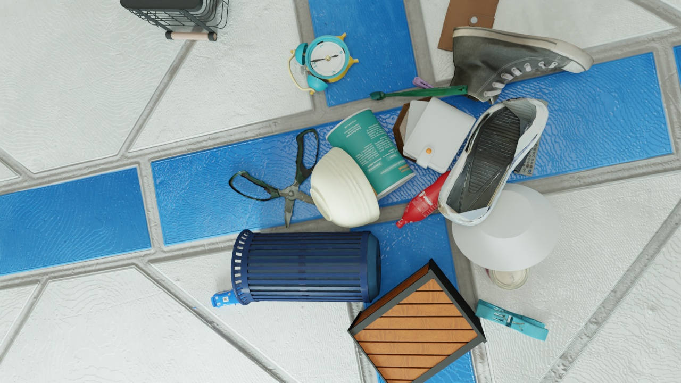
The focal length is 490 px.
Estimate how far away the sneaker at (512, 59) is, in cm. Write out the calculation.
Edge pixels: (452, 47), (592, 65)
Real span across the line of sight ~ 24.3 cm
Span in pixels = sqrt((592 - 452)**2 + (65 - 47)**2) = 141 px
Depth = focal length * real span / span in pixels = 490 * 24.3 / 141 = 84.4 cm
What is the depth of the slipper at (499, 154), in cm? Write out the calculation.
Edge pixels: (530, 98), (449, 220)
Real span across the line of sight ~ 25.3 cm
Span in pixels = sqrt((530 - 449)**2 + (220 - 98)**2) = 146 px
Depth = focal length * real span / span in pixels = 490 * 25.3 / 146 = 84.9 cm
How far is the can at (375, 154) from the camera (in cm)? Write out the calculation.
Edge pixels: (345, 119), (394, 190)
Real span across the line of sight ~ 15.6 cm
Span in pixels = sqrt((394 - 345)**2 + (190 - 119)**2) = 86 px
Depth = focal length * real span / span in pixels = 490 * 15.6 / 86 = 88.9 cm
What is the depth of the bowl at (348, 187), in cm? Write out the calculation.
Edge pixels: (328, 151), (373, 222)
Real span across the line of sight ~ 14.9 cm
Span in pixels = sqrt((373 - 328)**2 + (222 - 151)**2) = 84 px
Depth = focal length * real span / span in pixels = 490 * 14.9 / 84 = 86.9 cm
